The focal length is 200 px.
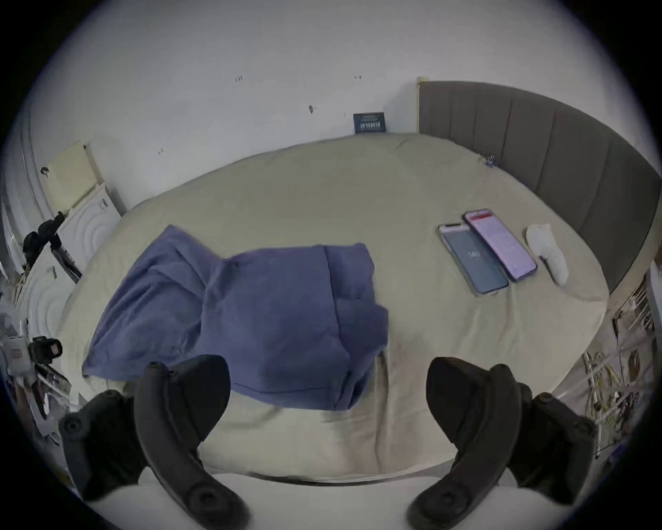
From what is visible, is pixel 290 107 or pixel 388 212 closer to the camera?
pixel 388 212

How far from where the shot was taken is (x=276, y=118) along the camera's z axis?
827mm

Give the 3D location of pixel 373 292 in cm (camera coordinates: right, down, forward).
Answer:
(5.3, 3.4, 24.0)

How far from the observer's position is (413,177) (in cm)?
42.6

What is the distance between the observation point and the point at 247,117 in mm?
793

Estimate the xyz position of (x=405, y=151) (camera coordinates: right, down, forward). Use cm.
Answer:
(25.3, -38.6, 56.4)

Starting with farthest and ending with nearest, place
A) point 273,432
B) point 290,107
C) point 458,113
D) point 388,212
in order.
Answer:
point 290,107, point 458,113, point 388,212, point 273,432

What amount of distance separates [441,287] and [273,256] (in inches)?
9.45

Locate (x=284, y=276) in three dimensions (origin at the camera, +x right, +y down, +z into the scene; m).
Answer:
(-0.062, 0.015, 0.257)

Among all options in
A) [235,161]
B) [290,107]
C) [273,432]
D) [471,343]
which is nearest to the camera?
[273,432]

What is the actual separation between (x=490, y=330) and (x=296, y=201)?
0.422 meters

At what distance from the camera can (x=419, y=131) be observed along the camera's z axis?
83.7cm

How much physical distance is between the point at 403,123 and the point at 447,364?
48.89 inches

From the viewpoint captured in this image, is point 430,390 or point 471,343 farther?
point 471,343

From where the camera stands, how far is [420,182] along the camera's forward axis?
0.407 metres

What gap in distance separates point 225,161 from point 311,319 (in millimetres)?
1150

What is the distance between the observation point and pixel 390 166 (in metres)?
0.490

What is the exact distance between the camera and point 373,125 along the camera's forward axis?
2.957ft

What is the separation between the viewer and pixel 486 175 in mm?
381

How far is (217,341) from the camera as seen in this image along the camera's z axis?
209 millimetres

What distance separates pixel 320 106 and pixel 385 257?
991 millimetres

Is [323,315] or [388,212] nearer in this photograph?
[323,315]

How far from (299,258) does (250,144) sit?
996 millimetres
